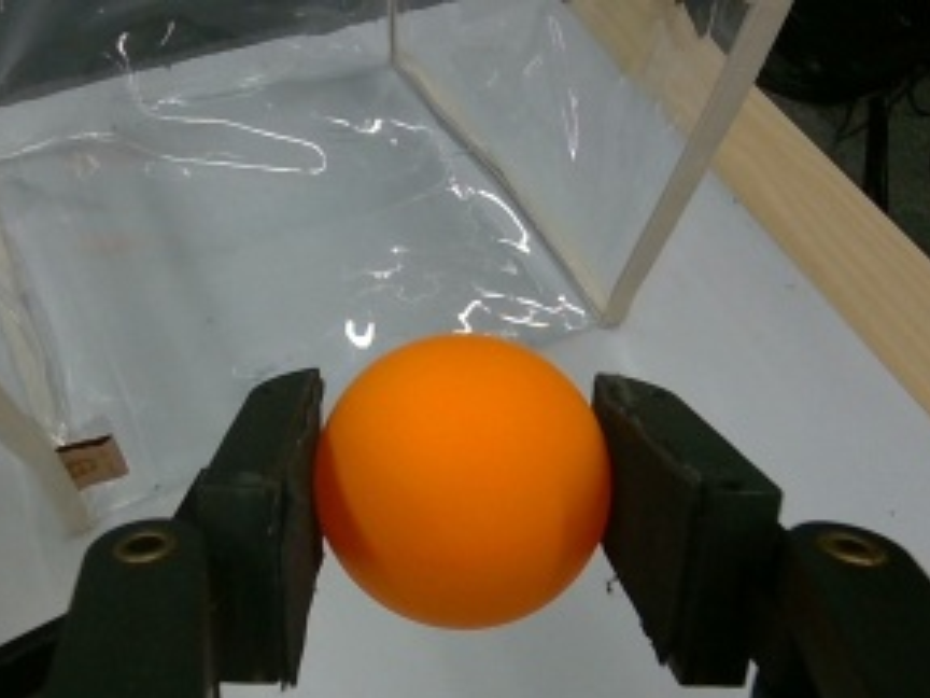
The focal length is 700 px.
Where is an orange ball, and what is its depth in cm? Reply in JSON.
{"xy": [460, 479], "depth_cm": 8.1}
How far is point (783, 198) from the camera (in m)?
0.400
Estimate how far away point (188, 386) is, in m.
0.295
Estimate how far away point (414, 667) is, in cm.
24.8
